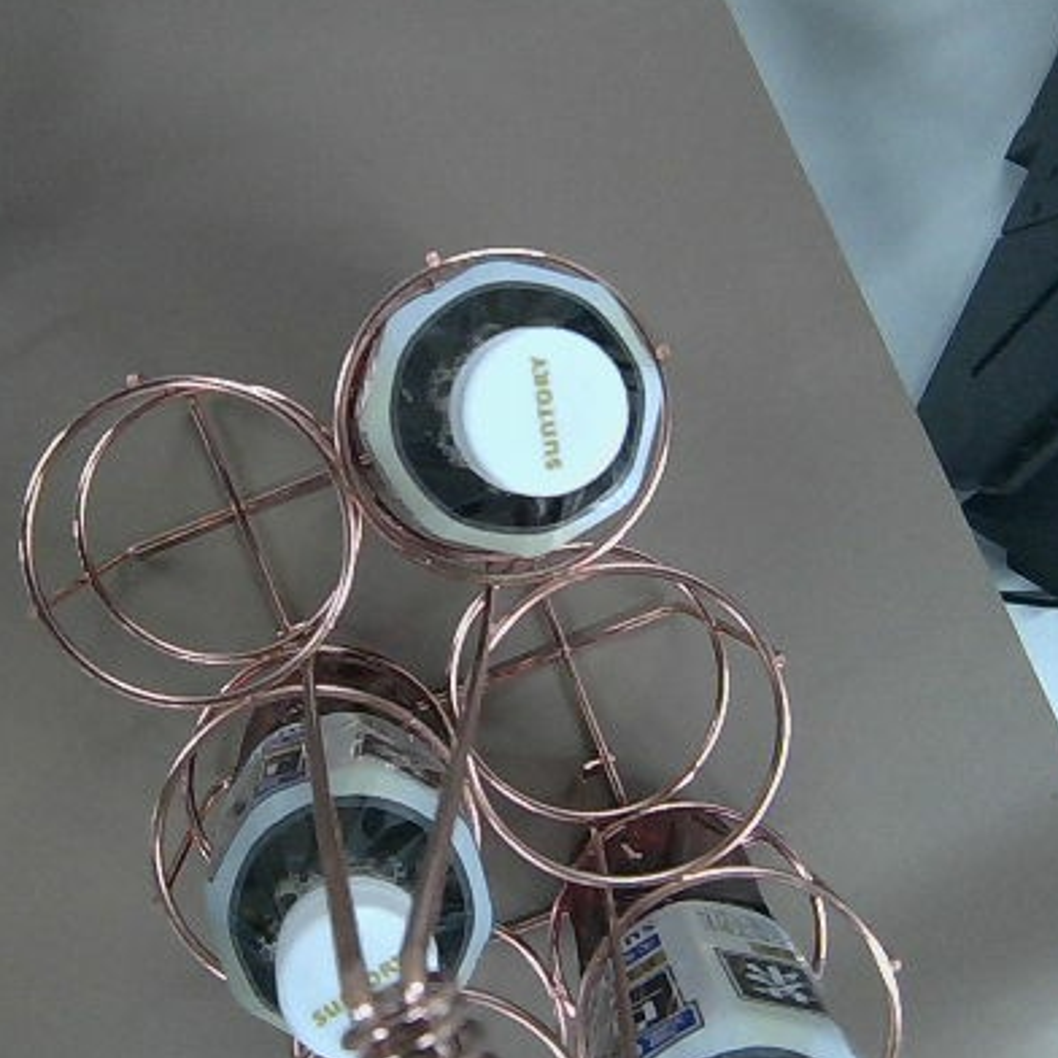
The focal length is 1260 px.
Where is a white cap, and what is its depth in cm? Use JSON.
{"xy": [538, 395], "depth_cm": 26.1}
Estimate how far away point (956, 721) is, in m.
0.445
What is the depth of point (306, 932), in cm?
25.8
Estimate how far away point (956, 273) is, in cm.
53.4
